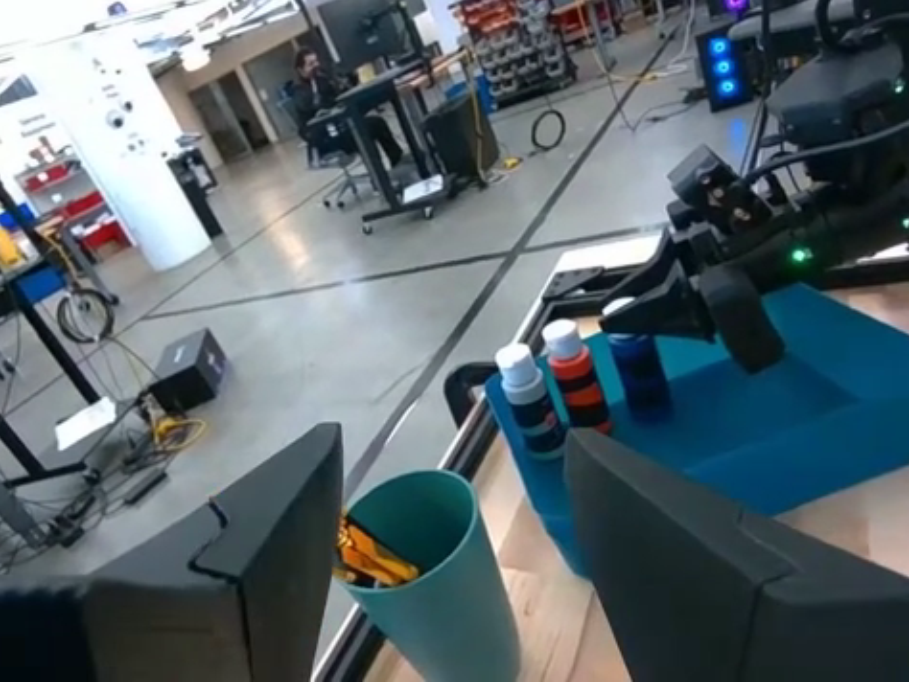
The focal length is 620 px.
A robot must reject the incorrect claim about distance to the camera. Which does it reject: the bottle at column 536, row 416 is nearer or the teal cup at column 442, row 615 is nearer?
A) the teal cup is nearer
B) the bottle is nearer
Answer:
B) the bottle is nearer
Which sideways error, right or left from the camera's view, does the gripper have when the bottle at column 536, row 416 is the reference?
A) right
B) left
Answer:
B) left
